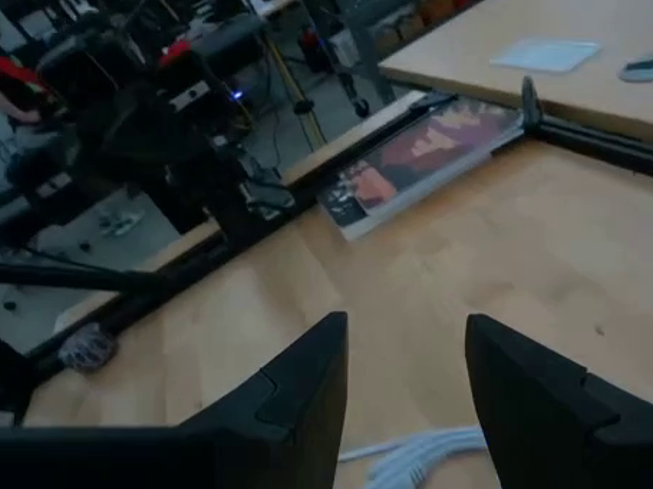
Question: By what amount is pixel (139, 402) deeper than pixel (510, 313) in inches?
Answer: About 6.0 inches

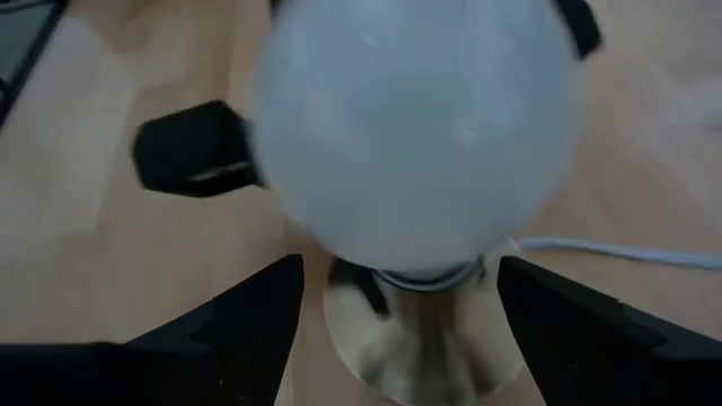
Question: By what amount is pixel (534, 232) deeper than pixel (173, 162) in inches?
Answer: About 2.2 inches

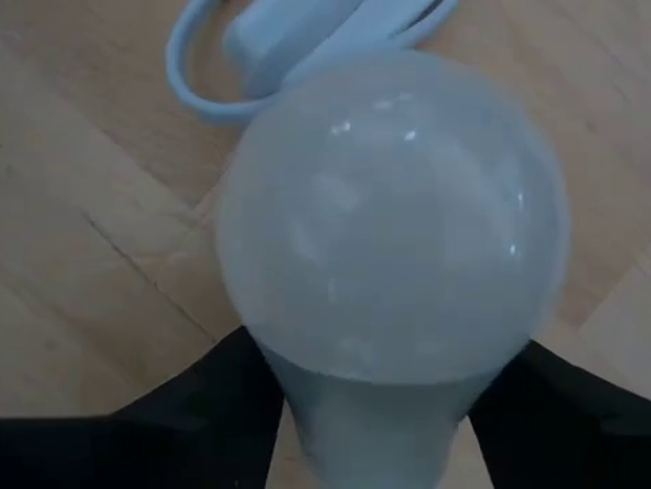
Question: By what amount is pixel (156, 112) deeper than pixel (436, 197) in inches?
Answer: About 0.9 inches

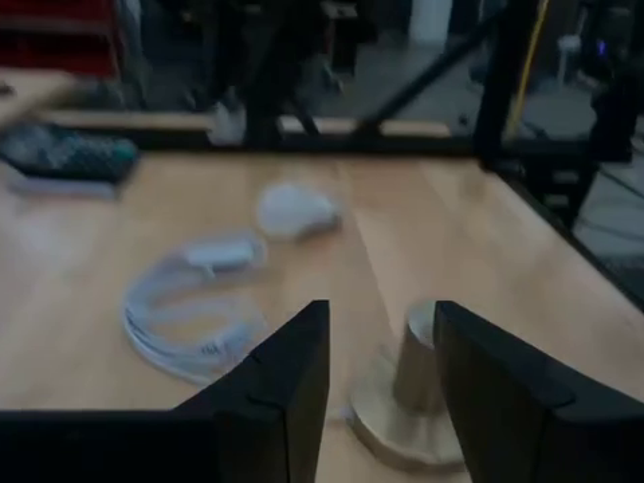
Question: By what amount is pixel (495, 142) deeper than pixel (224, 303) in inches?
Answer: About 12.3 inches

